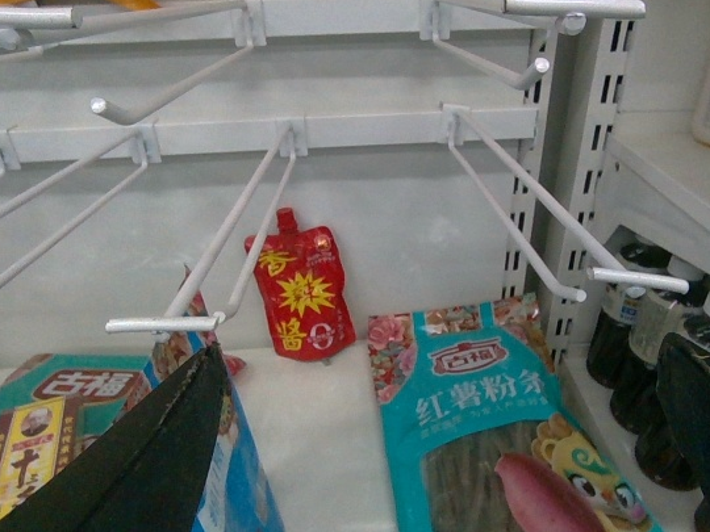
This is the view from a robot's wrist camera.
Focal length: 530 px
Work out how much the end effector should move sideways and vertically to point at the teal sweet-potato noodle packet seen at (x=510, y=449).
Roughly 3.6 in right and 11.3 in down.
How far to go forward till I'm level with the teal sweet-potato noodle packet seen at (x=510, y=449)?
Still 8.3 in.
